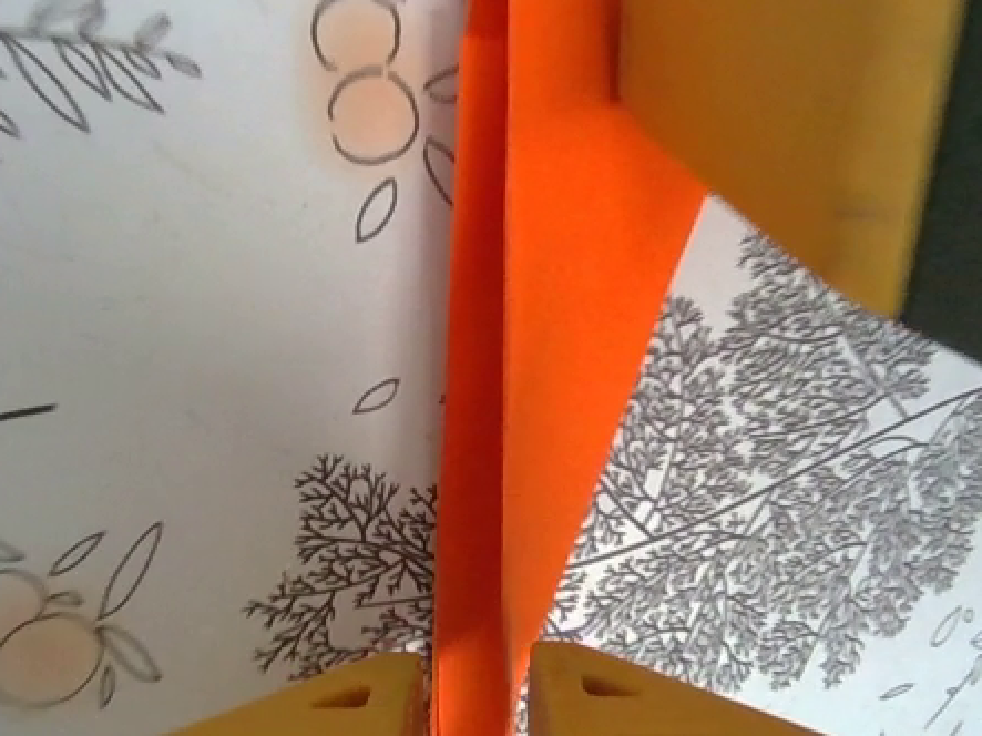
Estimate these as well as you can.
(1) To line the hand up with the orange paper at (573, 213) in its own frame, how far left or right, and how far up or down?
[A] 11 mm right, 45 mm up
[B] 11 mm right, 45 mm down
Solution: A
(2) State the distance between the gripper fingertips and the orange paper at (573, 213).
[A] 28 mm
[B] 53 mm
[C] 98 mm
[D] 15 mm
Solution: B
